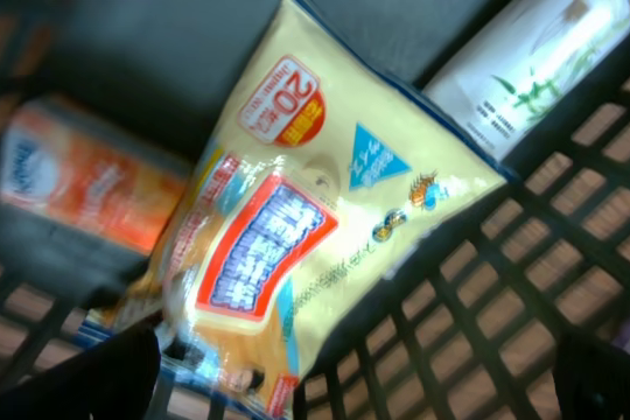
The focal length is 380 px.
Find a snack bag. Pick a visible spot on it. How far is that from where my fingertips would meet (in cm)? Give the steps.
Where the fingertips would meet: pixel (346, 345), depth ≈ 9.5 cm
Snack bag: pixel (337, 173), depth ≈ 18.2 cm
Forward = object depth - fingertip depth = 18.2 - 9.5 = 8.7 cm
Right of the fingertips ≈ -0.5 cm
Down from the fingertips ≈ -5.2 cm
Total distance = sqrt(forward^2 + right^2 + down^2) = sqrt(8.7^2 + (-0.5)^2 + (-5.2)^2) = 10.1 cm
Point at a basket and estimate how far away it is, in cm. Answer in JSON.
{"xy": [573, 245], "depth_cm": 18.5}
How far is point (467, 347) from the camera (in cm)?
20.3
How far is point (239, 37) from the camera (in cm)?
18.6
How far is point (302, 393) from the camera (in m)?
0.279
